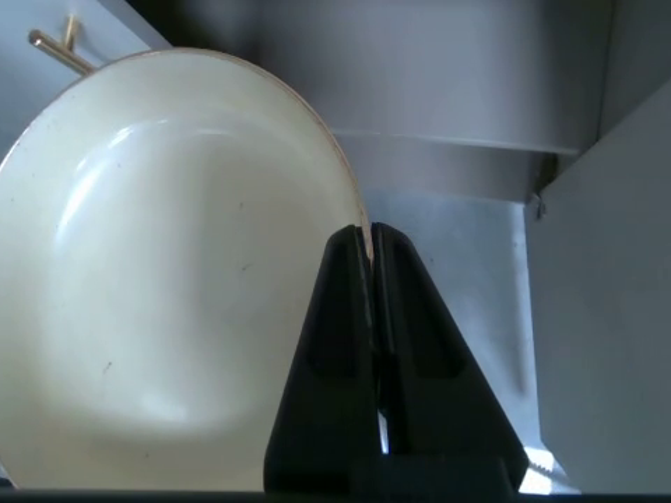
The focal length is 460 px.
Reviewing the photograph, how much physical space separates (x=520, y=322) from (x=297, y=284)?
829mm

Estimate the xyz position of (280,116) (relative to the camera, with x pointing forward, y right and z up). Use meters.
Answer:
(0.152, -0.018, 0.045)

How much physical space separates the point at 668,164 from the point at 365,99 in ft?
1.104

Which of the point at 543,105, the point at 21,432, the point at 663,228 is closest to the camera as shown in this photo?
the point at 21,432

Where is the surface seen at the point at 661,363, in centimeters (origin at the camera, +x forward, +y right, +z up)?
(32.9, 23.6, -8.1)

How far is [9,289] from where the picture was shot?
162mm

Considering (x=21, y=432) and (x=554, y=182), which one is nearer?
(x=21, y=432)

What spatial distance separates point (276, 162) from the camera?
0.159 meters

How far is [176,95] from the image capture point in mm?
157

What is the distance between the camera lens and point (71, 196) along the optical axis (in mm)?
170

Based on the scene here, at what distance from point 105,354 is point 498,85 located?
20.10 inches

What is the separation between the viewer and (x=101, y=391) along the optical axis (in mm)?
164

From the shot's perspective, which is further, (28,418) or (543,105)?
(543,105)

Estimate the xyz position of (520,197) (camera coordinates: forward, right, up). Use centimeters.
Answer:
(78.1, 31.7, 9.2)

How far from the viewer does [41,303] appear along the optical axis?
0.167 m

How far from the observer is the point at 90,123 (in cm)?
16.2

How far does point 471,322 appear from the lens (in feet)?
2.961

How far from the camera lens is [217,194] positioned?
166 mm

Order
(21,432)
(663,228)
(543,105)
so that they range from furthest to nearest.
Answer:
(543,105) > (663,228) > (21,432)

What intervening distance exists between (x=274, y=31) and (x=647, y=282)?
0.499 m

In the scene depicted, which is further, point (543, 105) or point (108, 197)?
point (543, 105)

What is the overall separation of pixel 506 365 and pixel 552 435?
27.1cm

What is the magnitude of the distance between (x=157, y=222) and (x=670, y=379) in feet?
1.149
